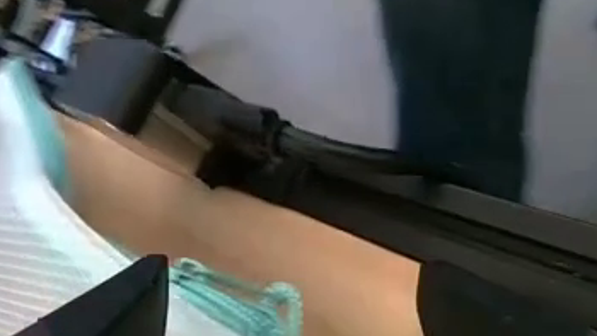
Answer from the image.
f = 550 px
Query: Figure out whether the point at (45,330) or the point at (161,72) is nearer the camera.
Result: point at (45,330)
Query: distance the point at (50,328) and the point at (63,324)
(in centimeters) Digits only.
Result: 0.2
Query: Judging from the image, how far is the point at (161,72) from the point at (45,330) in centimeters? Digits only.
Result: 10.7
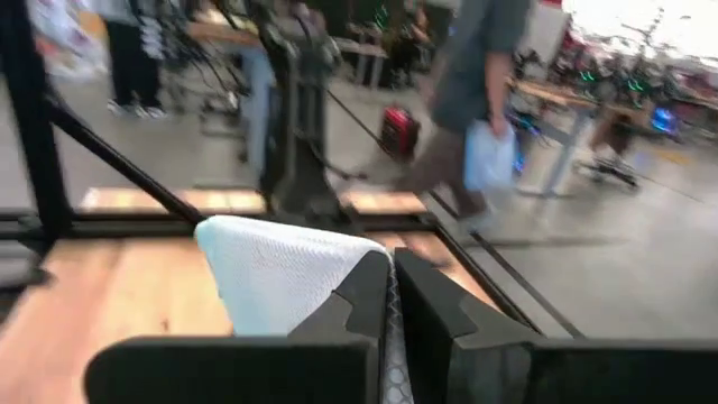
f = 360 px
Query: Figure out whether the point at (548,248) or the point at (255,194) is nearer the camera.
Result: point at (255,194)
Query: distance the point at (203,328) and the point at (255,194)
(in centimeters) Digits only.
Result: 38.7
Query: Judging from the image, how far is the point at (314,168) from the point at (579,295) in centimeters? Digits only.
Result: 224.3
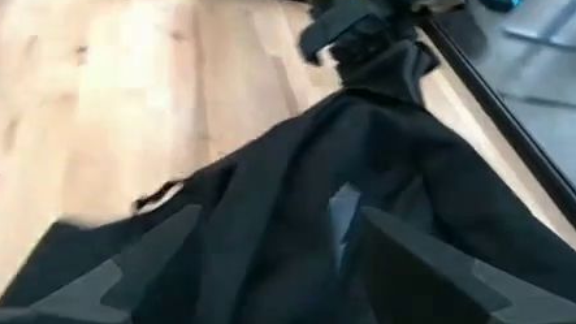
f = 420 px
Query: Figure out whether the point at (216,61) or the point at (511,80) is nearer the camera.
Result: point at (216,61)
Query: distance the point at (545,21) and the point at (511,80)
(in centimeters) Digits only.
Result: 112.3
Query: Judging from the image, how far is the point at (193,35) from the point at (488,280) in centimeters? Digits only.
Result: 49.1
